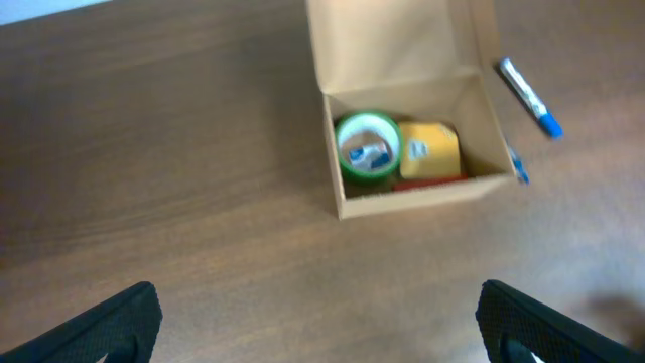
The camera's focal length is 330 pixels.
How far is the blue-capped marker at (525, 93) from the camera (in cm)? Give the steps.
Physical span ≈ 13.8 cm
Endpoints: (501, 61), (558, 136)
Apparent span = √((558 - 501)² + (136 - 61)²) = 94 px
Depth = focal length × physical span / apparent span = 330 × 13.8 / 94 = 48.4 cm
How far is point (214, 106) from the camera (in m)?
0.496
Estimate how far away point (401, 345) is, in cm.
39.5
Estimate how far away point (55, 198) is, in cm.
46.2
